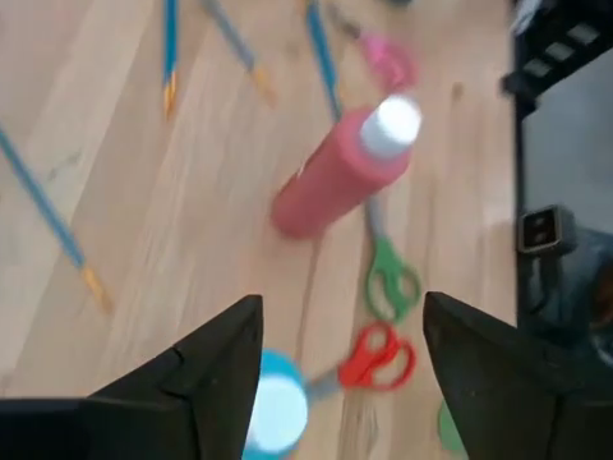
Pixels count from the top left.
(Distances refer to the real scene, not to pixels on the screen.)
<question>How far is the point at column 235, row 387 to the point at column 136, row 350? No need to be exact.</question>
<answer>~24 cm</answer>
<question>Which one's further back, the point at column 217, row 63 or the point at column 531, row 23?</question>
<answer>The point at column 531, row 23</answer>
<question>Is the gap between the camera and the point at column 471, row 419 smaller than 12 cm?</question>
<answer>Yes</answer>
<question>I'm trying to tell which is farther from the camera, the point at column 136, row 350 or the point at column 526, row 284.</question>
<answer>The point at column 526, row 284</answer>
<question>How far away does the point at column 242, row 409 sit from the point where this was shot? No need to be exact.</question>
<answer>~8 cm</answer>
